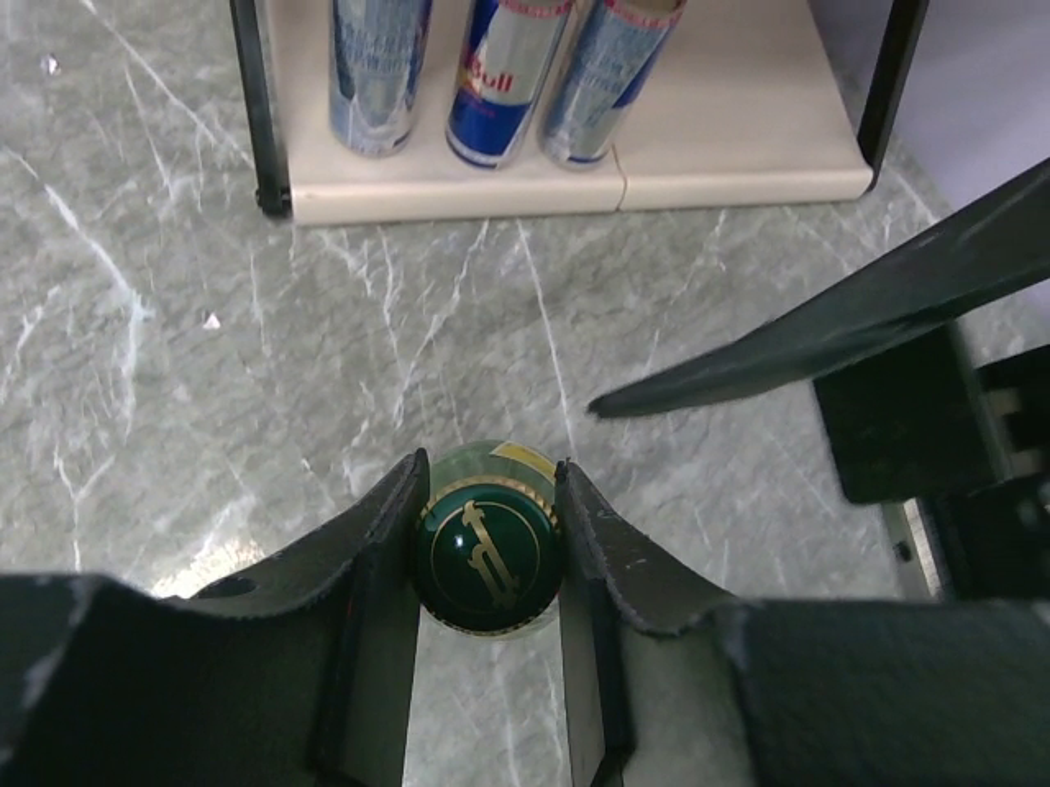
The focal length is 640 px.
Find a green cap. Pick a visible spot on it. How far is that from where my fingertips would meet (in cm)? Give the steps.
Where the fingertips would meet: at (497, 474), depth ≈ 14.9 cm
Green cap: at (486, 553), depth ≈ 9.1 cm
Forward = object depth − fingertip depth = 9.1 − 14.9 = -5.8 cm
Right of the fingertips ≈ 0.1 cm
Down from the fingertips ≈ 0.4 cm
Distance = √(forward² + right² + down²) = √((-5.8)² + 0.1² + 0.4²) = 5.8 cm
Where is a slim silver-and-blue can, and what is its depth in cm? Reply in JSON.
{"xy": [378, 33], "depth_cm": 32.2}
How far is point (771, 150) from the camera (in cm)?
51.1
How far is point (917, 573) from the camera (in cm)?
17.4
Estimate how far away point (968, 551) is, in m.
0.17
